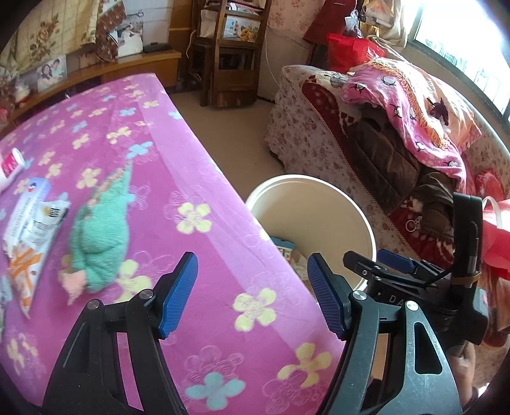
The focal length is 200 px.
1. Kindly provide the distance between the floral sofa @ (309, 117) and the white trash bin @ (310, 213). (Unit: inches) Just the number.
16.8
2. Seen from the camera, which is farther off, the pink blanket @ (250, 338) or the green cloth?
pink blanket
